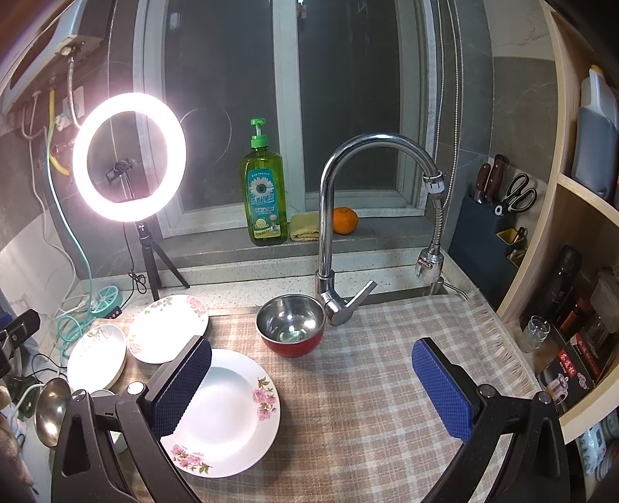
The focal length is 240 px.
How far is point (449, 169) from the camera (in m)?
0.496
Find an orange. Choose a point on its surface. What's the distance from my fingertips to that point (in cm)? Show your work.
Where the fingertips would meet: at (312, 334), depth ~ 12.9 cm
Orange: at (344, 219), depth ~ 55.2 cm
Ahead = object depth - fingertip depth = 55.2 - 12.9 = 42.3 cm
Right of the fingertips ~ 8.0 cm
Down from the fingertips ~ -15.3 cm
Distance = sqrt(ahead**2 + right**2 + down**2) = sqrt(42.3**2 + 8.0**2 + (-15.3)**2) = 45.7 cm
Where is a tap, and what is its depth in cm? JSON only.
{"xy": [428, 267], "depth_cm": 38.0}
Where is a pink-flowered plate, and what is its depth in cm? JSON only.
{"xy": [168, 324], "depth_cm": 42.3}
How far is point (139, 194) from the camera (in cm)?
37.7
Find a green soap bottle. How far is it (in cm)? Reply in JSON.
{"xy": [261, 166], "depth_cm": 44.0}
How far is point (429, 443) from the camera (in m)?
0.234
